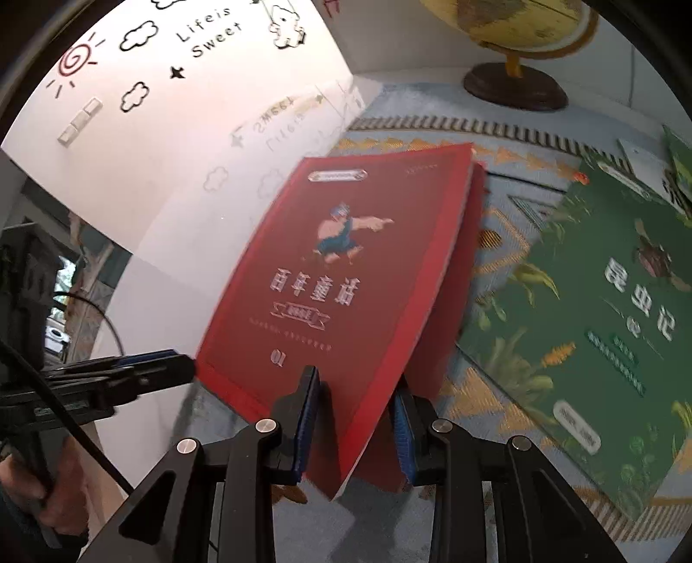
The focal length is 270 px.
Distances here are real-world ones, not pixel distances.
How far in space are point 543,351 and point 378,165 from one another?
0.17 metres

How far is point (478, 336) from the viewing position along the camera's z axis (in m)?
0.12

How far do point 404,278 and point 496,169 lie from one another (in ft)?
0.42

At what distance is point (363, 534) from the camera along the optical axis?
0.11m

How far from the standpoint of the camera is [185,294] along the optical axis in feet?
0.81

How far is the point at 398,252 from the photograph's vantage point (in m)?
0.14

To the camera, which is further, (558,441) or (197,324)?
(197,324)

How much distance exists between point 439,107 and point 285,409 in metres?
0.31

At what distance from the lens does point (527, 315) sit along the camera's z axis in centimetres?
11.7

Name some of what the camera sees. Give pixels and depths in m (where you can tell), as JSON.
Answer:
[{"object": "green book", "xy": [605, 329]}, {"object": "red book", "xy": [336, 280], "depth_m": 0.154}]

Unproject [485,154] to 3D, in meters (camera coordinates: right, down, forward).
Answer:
(0.112, -0.124, 0.171)

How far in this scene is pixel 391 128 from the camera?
0.23 metres

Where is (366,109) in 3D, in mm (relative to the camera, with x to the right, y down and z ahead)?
(22, -244, 264)

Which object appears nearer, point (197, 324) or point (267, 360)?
point (267, 360)

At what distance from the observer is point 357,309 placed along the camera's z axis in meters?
0.14

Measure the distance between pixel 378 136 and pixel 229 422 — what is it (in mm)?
286

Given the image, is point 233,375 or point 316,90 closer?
point 233,375

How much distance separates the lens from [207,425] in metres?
0.17
